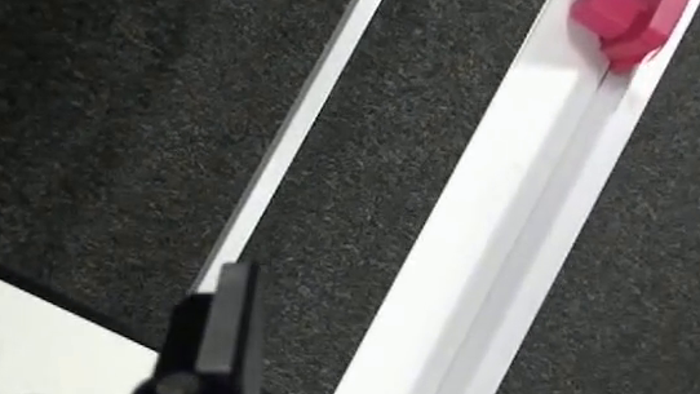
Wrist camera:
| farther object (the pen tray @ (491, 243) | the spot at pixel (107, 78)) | The spot at pixel (107, 78). |
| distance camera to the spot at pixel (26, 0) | 101.0 cm. |
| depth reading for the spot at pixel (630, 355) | 148.3 cm. |
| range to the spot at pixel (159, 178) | 110.6 cm. |
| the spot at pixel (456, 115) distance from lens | 126.5 cm. |
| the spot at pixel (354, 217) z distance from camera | 121.6 cm. |
